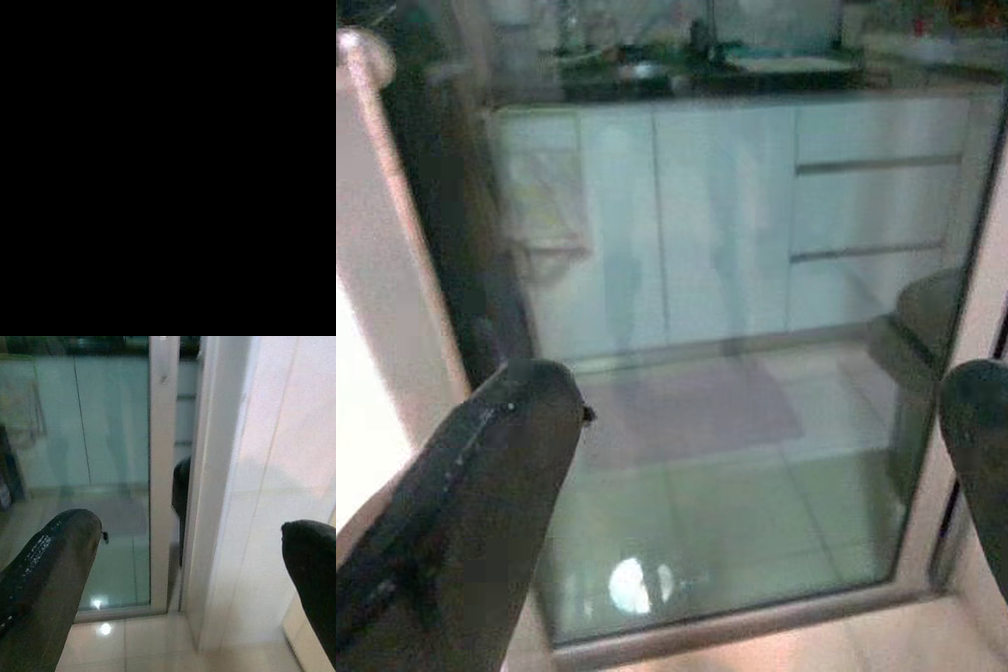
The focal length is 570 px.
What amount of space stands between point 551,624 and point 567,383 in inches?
35.82

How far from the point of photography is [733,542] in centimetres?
88.5

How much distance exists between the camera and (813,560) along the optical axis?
912mm

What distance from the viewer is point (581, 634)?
0.882 m

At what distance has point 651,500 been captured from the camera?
33.59 inches

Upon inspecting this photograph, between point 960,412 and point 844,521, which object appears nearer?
point 960,412

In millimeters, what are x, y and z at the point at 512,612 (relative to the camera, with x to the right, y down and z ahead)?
(-22, 38, 80)

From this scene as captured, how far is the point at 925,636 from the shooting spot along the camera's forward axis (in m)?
0.871

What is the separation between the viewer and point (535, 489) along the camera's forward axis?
82mm

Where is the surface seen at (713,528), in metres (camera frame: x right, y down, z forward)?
(0.064, 0.296, 0.873)

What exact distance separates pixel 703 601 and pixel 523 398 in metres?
0.953

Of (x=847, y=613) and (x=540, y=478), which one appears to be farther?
(x=847, y=613)

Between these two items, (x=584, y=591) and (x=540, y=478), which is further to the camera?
(x=584, y=591)

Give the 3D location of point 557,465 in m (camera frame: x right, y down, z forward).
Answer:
(-0.018, 0.020, 0.091)

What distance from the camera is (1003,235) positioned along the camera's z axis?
0.620 meters

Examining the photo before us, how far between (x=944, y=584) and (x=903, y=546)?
11.6 cm

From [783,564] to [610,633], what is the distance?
11.41 inches

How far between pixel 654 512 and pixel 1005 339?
0.543 meters

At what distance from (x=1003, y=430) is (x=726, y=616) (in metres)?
0.935

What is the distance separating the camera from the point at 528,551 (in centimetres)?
8.3

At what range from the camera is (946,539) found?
861mm
